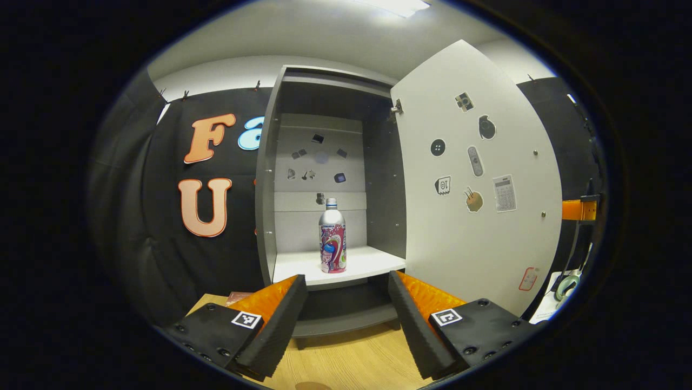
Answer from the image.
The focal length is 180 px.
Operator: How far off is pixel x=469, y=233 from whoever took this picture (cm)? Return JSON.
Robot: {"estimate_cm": 24.1}
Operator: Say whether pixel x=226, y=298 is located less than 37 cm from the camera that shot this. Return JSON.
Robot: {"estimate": false}
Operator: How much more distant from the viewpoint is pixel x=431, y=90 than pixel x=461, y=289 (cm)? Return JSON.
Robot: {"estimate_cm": 7.0}
